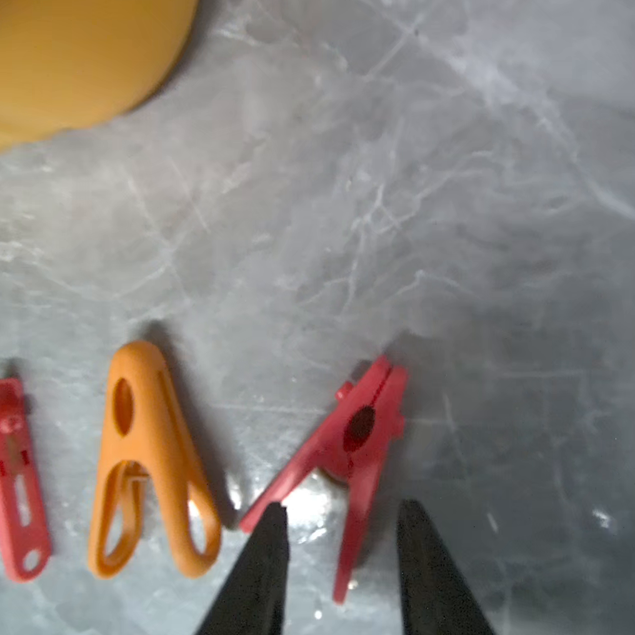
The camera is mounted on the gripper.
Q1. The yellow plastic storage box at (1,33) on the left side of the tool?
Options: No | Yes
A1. Yes

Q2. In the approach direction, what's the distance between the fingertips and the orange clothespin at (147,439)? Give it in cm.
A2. 1.6 cm

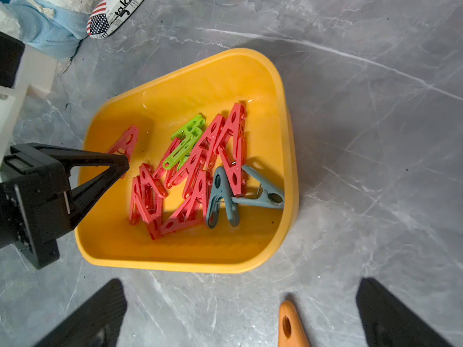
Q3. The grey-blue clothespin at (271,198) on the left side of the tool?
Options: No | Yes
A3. No

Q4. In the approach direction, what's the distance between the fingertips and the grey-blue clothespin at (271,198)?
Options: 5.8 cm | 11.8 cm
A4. 11.8 cm

